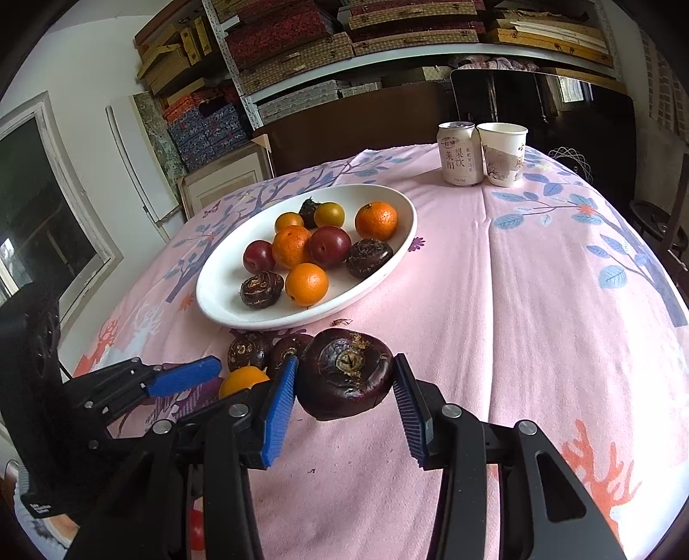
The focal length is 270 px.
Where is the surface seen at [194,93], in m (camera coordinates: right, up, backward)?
(-0.887, 1.171, -1.021)

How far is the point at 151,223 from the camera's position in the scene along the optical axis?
1156 mm

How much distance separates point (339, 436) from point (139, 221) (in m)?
1.53

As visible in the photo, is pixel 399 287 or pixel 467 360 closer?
pixel 467 360

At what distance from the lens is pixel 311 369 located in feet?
0.37

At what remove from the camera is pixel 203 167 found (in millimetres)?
1180

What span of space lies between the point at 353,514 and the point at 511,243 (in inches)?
10.09

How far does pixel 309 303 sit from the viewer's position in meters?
0.22

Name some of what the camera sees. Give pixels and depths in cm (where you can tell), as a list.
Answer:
- drink can (459, 154): 30.2 cm
- paper cup (502, 153): 26.6 cm
- white oval plate (215, 297): 26.2 cm
- large dark water chestnut (344, 373)

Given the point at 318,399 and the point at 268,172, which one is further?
the point at 268,172

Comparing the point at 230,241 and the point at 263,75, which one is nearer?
the point at 230,241

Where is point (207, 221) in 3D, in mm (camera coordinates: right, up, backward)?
(-338, 176, -565)

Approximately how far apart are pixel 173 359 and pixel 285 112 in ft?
3.97

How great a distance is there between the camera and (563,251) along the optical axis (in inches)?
7.24

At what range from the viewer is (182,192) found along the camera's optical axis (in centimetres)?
125.4

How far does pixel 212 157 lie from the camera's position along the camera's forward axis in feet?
4.09

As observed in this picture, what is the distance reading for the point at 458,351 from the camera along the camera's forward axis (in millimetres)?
166

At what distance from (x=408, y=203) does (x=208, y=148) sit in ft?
4.84
